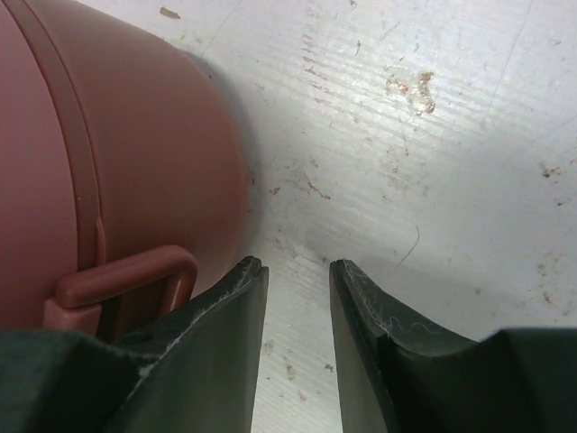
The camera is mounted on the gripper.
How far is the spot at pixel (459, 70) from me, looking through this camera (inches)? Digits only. 5.7
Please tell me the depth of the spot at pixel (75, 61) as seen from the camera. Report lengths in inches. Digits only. 4.0
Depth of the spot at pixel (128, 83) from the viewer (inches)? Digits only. 4.5
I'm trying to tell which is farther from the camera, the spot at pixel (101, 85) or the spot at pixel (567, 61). spot at pixel (567, 61)
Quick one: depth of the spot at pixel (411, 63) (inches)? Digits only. 5.9
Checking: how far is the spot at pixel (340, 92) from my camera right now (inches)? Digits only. 6.4
